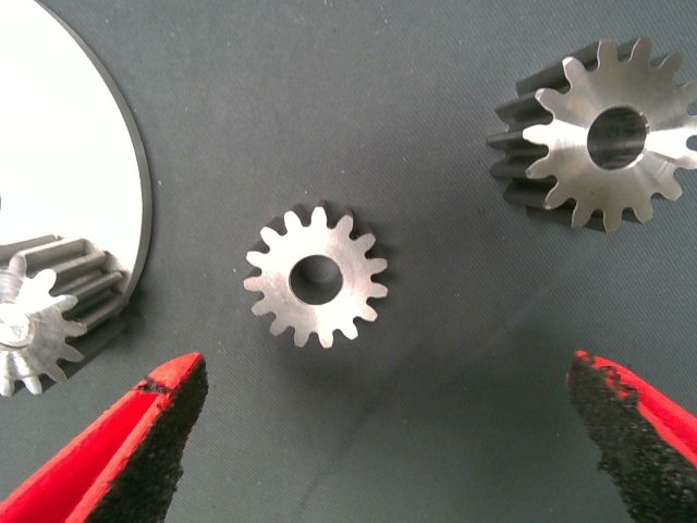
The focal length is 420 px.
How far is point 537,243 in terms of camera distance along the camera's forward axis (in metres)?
0.139

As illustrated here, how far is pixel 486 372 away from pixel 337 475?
6.5 cm

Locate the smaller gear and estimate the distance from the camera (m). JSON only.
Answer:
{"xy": [315, 277], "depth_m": 0.136}

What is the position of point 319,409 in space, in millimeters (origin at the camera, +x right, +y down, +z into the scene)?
(-12, 54, 147)

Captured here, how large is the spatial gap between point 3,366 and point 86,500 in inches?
2.85

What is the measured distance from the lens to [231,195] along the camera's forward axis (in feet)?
0.435

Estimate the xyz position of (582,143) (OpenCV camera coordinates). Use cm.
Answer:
(5.8, -2.8, 10.5)

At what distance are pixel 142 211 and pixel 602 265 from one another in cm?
15.1

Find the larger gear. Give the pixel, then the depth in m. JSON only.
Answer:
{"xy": [598, 136], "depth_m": 0.115}

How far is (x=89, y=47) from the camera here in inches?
4.84

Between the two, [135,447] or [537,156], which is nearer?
[135,447]

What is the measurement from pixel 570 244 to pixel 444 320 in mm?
49

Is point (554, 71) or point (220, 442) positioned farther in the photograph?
point (220, 442)

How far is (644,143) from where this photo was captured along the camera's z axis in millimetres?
107

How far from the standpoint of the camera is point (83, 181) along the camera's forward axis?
125 millimetres

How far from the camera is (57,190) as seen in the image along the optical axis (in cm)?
12.5

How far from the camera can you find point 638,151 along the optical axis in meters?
0.108

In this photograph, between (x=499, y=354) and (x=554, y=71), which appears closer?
(x=554, y=71)

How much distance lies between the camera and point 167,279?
138 mm
